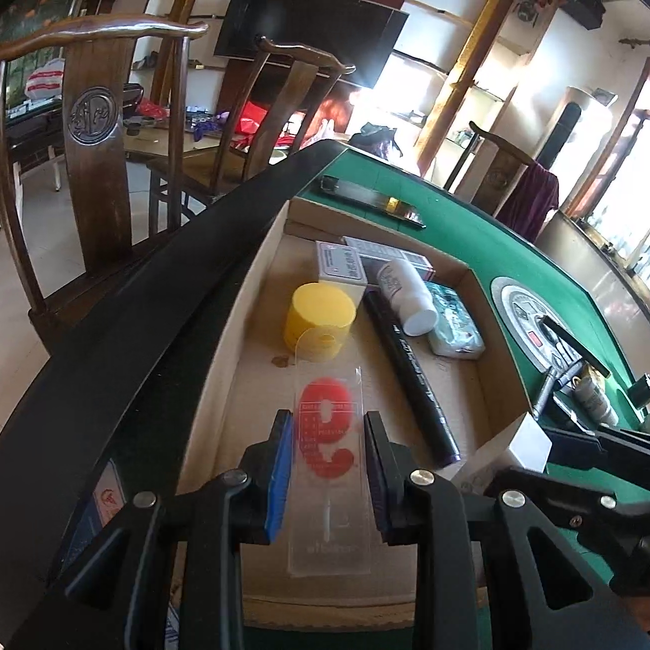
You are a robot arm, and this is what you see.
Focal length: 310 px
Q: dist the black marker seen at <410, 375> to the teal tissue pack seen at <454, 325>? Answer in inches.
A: 2.8 inches.
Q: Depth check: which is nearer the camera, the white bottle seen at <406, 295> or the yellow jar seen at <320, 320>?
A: The yellow jar.
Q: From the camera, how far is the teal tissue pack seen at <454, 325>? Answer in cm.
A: 23.1 centimeters.
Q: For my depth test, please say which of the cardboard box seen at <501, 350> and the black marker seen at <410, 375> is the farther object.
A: The cardboard box.
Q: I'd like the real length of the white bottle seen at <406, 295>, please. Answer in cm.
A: 6.5 centimeters.
